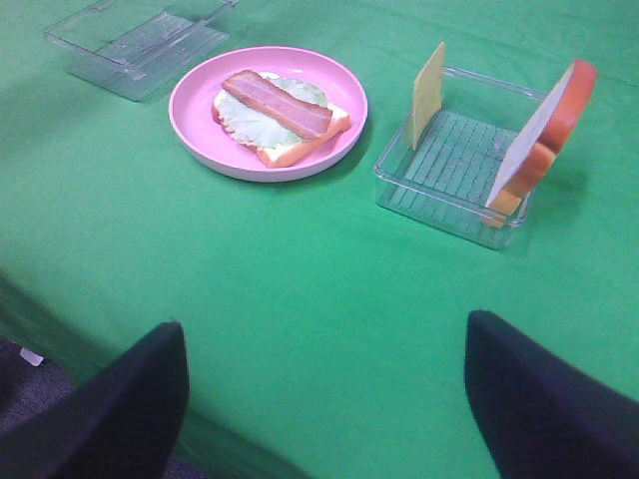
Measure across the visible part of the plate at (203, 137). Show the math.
Actual span ~ 20.2 cm
Opposite edges: (169, 113), (366, 113)
Span in pixels = 366 - 169 = 197 px
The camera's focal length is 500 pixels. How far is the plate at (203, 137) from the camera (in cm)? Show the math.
Distance from the camera = focal length * actual span / span in pixels = 500 * 20.2 / 197 = 51.3 cm
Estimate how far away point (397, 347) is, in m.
0.376
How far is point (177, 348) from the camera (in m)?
0.111
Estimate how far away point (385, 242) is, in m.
0.441
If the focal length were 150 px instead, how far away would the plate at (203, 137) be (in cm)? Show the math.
Distance from the camera = focal length * actual span / span in pixels = 150 * 20.2 / 197 = 15.4 cm
